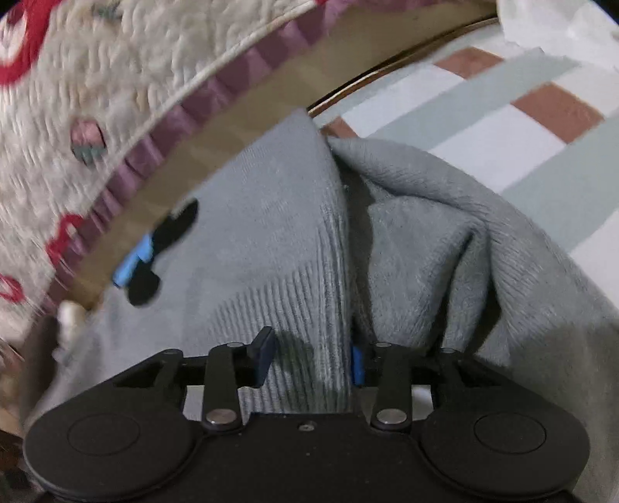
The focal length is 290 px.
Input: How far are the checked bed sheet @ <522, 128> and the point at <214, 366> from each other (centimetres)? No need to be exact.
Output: 25
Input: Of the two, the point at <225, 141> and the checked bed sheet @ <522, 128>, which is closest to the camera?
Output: checked bed sheet @ <522, 128>
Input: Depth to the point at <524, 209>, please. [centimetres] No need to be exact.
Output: 14
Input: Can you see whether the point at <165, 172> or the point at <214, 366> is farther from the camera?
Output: point at <165, 172>
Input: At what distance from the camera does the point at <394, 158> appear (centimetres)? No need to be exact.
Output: 16
